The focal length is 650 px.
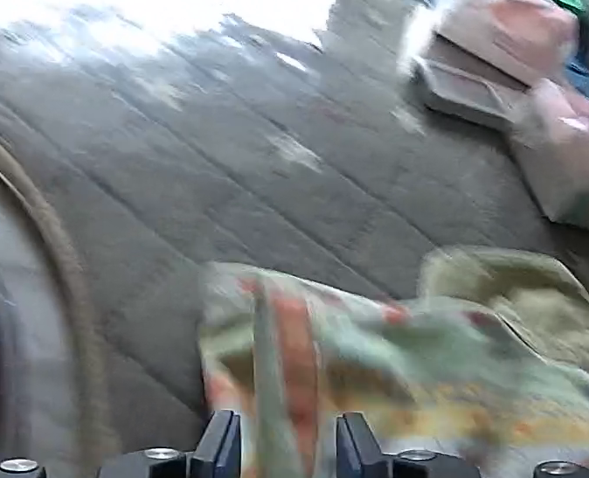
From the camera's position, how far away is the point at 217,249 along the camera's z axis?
25.6 cm

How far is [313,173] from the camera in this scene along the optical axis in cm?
31.7

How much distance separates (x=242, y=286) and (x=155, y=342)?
4.0 cm

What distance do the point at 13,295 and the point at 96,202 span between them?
56mm

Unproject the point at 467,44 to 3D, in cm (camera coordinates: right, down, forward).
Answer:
(14.1, -16.0, 49.8)

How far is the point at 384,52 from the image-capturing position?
44.1 centimetres

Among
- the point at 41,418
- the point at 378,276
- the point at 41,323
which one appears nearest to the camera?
the point at 41,418

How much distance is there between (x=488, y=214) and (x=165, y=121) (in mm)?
189

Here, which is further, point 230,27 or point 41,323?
point 230,27

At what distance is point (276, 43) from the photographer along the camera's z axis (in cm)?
38.9

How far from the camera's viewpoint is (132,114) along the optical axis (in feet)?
0.95

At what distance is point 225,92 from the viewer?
0.33 metres

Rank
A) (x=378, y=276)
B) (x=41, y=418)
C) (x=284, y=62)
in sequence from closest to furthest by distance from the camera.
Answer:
(x=41, y=418) → (x=378, y=276) → (x=284, y=62)

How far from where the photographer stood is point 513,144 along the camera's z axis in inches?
16.63

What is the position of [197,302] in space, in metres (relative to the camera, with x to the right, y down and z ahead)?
(-0.036, 0.023, 0.234)

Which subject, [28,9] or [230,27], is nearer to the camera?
[28,9]

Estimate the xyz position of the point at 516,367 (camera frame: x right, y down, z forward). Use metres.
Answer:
(0.092, 0.052, 0.252)

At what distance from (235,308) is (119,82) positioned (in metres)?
0.14

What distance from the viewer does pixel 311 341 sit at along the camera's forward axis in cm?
21.2

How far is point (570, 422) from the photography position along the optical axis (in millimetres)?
241

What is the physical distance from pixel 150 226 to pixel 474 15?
1.180 feet

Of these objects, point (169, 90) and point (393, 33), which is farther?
point (393, 33)

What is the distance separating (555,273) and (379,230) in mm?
97
